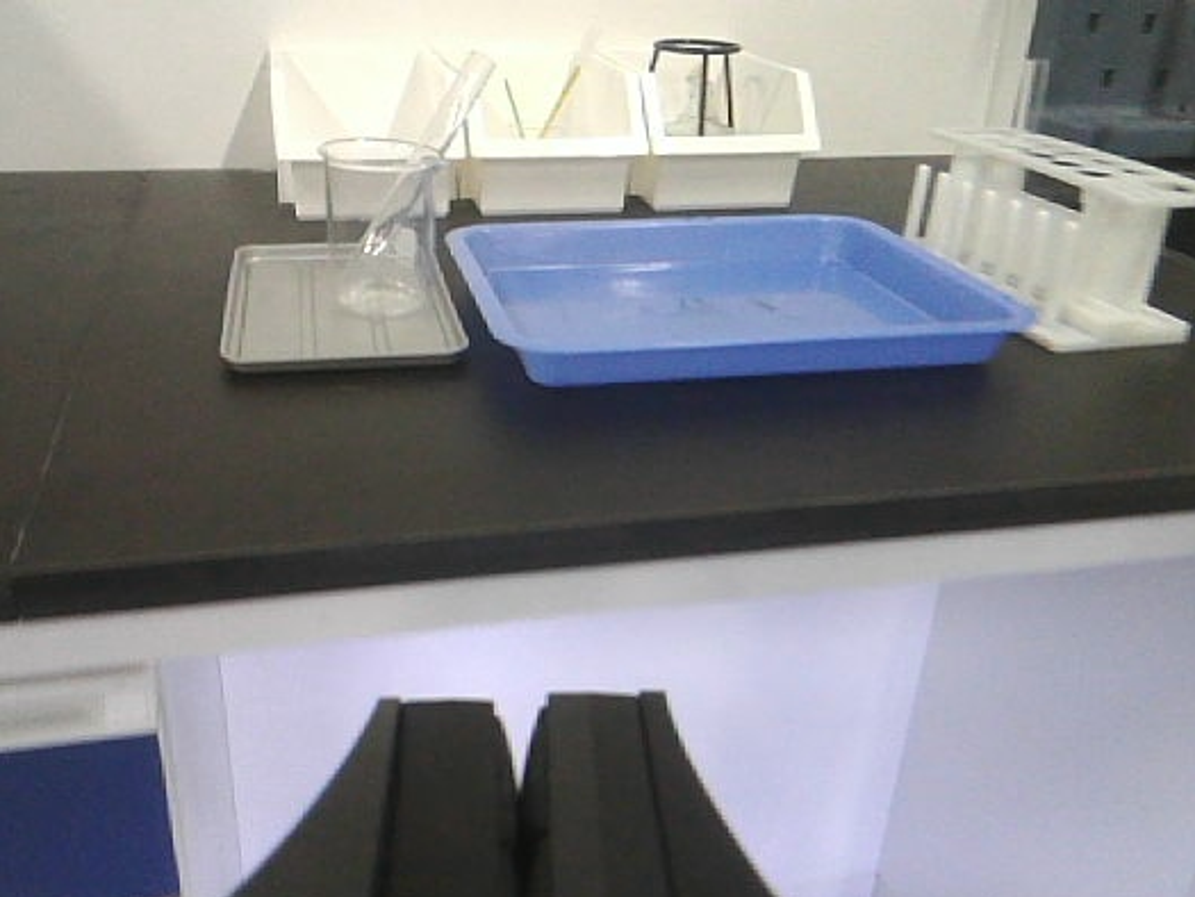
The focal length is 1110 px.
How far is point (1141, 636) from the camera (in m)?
0.810
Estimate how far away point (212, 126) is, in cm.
110.1
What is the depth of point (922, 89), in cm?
123.0
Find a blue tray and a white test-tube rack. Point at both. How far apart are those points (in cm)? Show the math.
Blue tray: at (672, 297), depth ≈ 78.2 cm
White test-tube rack: at (1077, 260), depth ≈ 72.2 cm
Gap across the image ≈ 25.1 cm
Depth gap = 78.2 − 72.2 = 6.0 cm
Straight-line distance = √(gap across the image² + depth gap²) = √(25.1² + 6.0²) = 25.8 cm
